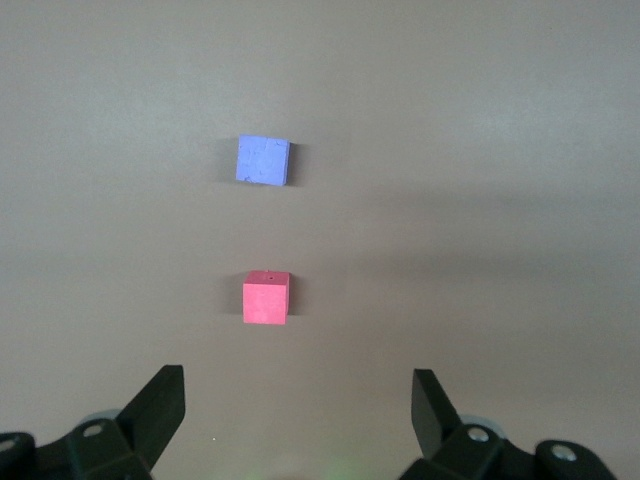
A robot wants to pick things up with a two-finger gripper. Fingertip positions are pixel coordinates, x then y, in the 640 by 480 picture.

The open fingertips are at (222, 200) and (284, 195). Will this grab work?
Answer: No

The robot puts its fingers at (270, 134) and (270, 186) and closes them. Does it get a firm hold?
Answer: Yes

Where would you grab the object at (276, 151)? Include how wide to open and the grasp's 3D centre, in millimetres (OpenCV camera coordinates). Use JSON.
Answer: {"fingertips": [[234, 156], [295, 163]], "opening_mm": 82, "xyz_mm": [-78, -114, 525]}

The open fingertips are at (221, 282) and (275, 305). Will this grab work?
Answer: No

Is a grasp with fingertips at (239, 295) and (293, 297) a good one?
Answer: Yes

